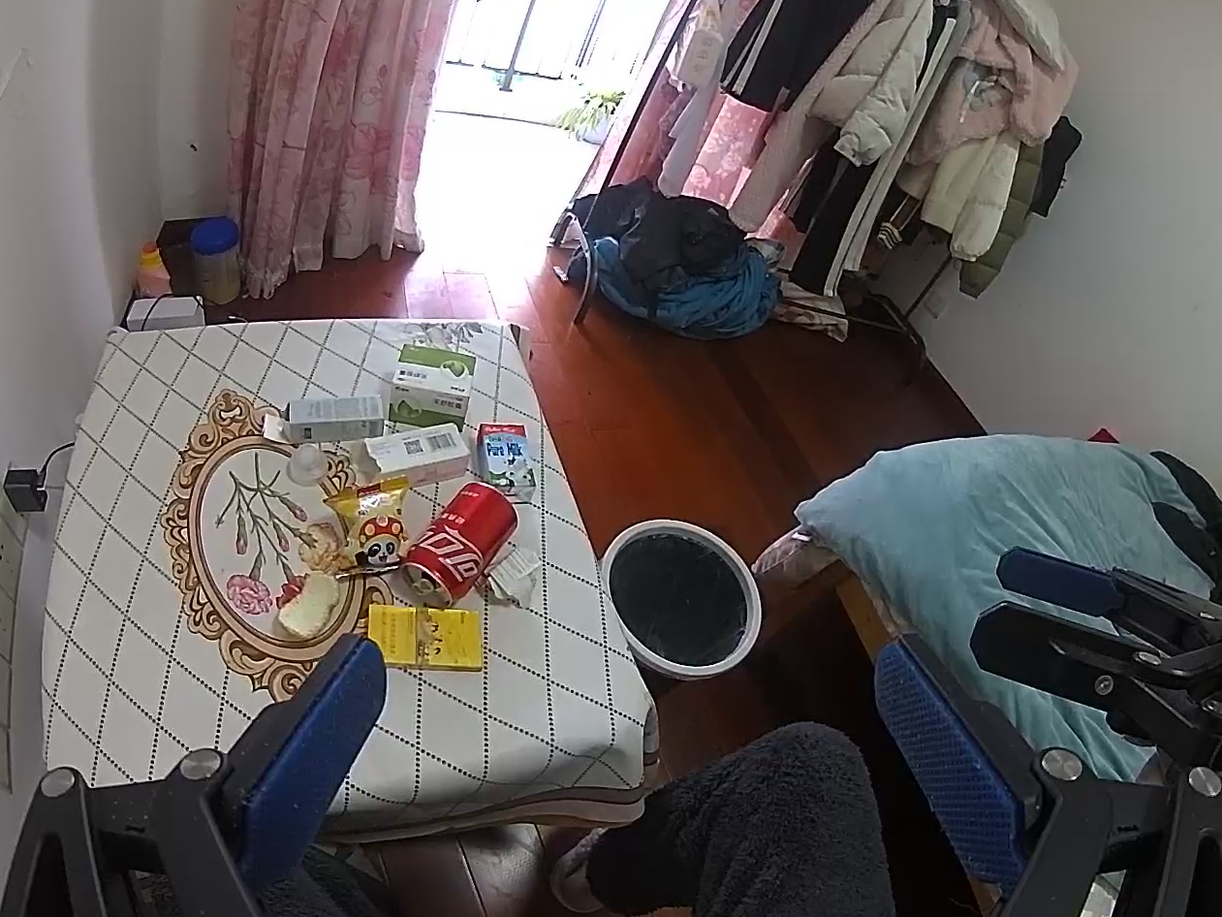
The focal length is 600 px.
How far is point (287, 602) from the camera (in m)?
0.442
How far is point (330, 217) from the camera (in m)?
1.332
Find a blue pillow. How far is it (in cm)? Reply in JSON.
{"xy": [992, 543], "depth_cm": 69.0}
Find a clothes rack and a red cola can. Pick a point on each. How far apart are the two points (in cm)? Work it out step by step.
Clothes rack: pixel (895, 97), depth: about 111.3 cm
Red cola can: pixel (461, 545), depth: about 48.6 cm
Difference across the image: about 121.4 cm
Depth difference = 111.3 - 48.6 = 62.7 cm
Total distance = sqrt(difference across the image^2 + depth difference^2) = sqrt(121.4^2 + 62.7^2) = 136.6 cm
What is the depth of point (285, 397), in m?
0.580
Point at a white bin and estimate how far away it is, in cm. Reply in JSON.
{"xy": [682, 598], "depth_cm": 96.2}
